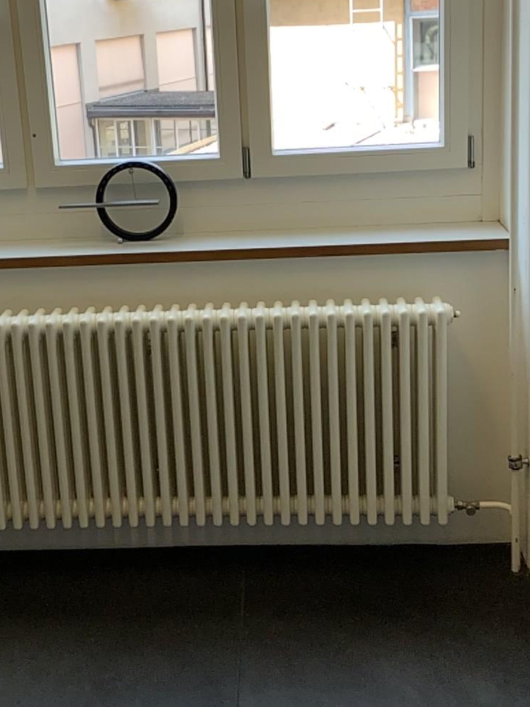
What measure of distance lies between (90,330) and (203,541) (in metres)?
0.72

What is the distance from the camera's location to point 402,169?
125 inches

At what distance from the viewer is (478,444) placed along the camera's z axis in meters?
3.21

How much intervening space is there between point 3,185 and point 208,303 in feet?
2.27

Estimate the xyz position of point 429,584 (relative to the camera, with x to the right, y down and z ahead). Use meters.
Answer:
(0.43, 0.60, 3.10)

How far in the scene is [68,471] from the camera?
3125 millimetres

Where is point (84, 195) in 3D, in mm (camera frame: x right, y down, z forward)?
(-510, -444, 3204)

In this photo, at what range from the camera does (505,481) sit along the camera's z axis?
3.21 m

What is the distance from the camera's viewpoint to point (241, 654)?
2.80 metres

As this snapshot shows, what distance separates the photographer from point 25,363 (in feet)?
9.87

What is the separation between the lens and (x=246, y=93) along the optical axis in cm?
309

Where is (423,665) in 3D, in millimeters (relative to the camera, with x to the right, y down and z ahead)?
(364, 714, 2748)

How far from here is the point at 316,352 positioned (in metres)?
3.01

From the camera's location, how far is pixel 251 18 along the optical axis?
3.01m
